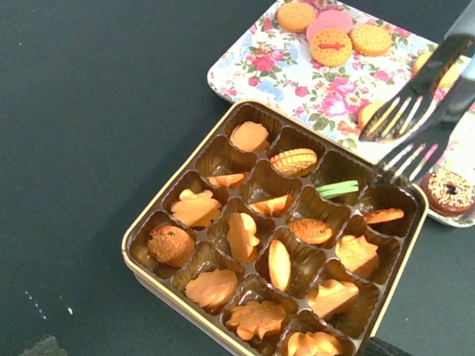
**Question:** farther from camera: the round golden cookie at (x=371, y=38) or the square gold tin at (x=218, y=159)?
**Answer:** the round golden cookie

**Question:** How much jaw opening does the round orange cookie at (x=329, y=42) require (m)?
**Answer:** ~0.048 m

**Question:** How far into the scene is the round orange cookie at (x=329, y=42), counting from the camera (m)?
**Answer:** ~0.443 m

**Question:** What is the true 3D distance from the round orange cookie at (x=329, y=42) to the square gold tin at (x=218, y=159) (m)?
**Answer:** ~0.207 m

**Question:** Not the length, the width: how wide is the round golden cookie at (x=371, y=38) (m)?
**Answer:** ~0.048 m

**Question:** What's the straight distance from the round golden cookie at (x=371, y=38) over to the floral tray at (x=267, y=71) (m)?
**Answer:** ~0.132 m

